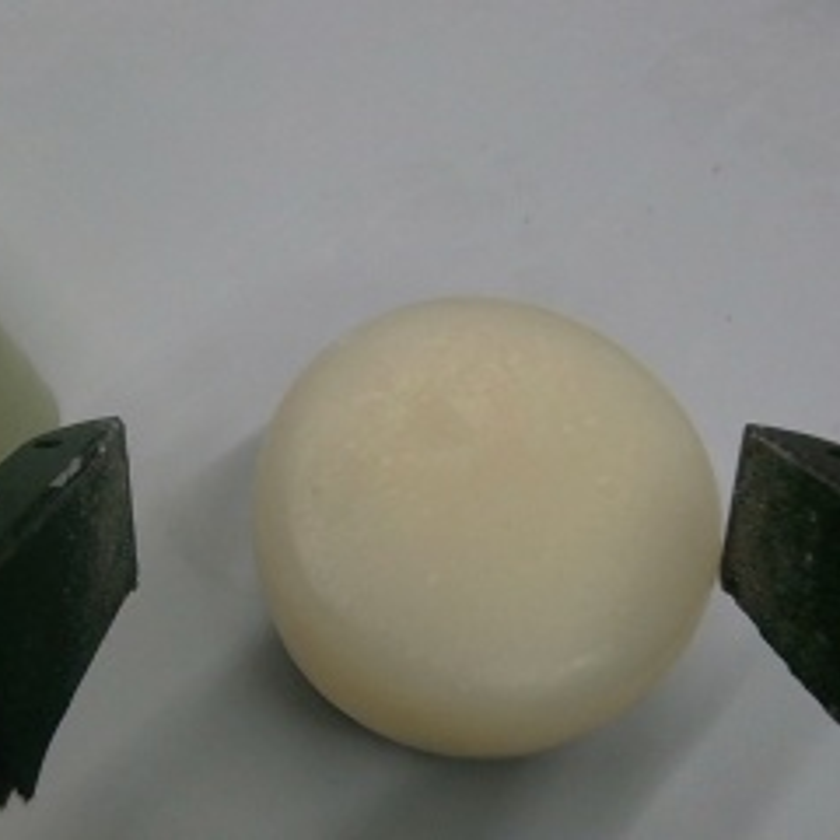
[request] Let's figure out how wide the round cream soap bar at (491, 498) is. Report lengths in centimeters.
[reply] 6.3cm
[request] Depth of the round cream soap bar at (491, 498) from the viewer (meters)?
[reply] 0.100m
